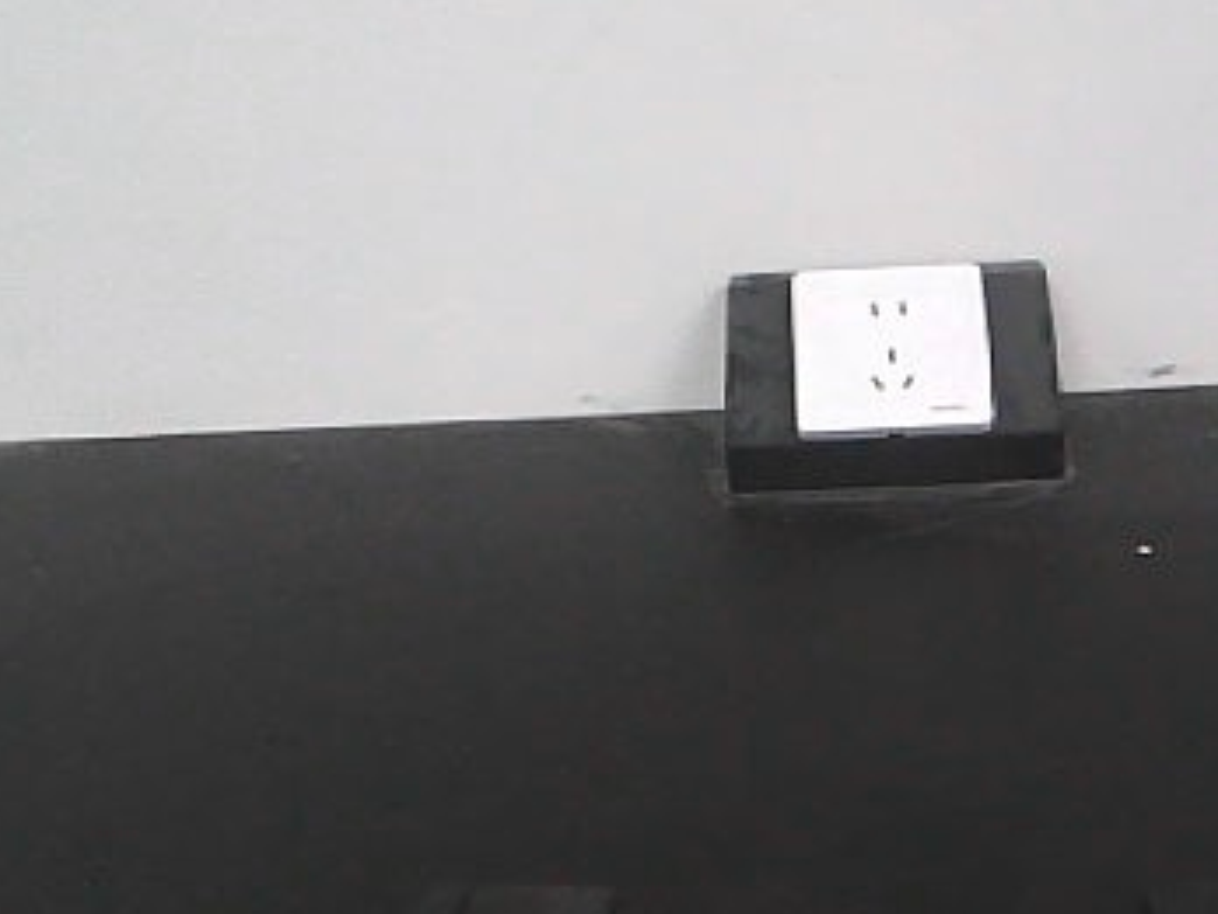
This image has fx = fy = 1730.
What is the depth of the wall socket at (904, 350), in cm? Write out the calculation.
True size ≈ 8.6 cm
Opposite edges: (792, 356), (988, 347)
Size in pixels = √((988 − 792)² + (356 − 347)²) = 196 px
Distance = focal length × true size ÷ size in pixels = 1730 × 8.6 ÷ 196 = 75.9 cm
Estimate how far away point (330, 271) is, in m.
0.793
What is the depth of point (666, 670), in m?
0.633
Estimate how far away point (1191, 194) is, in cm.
78.1
